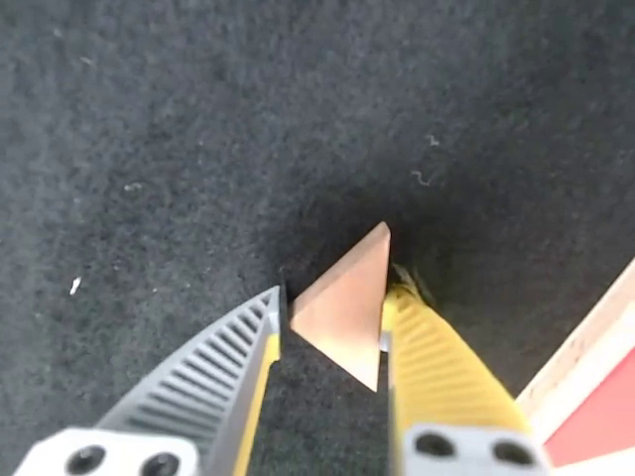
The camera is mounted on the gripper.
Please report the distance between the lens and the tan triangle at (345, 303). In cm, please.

10.7 cm

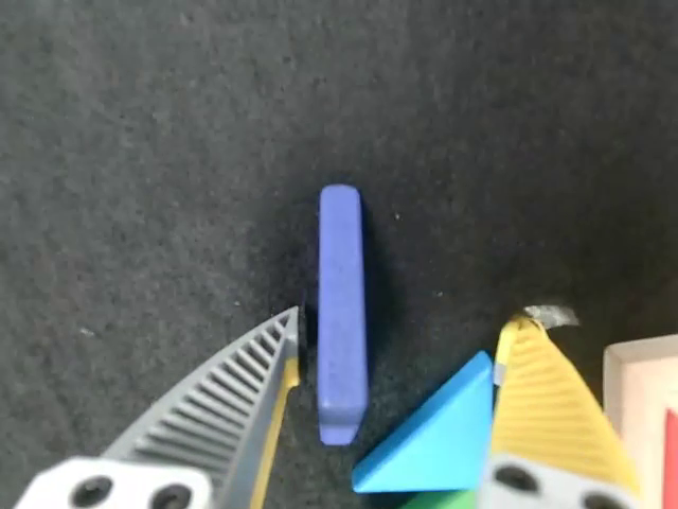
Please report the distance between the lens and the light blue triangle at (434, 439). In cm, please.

11.4 cm

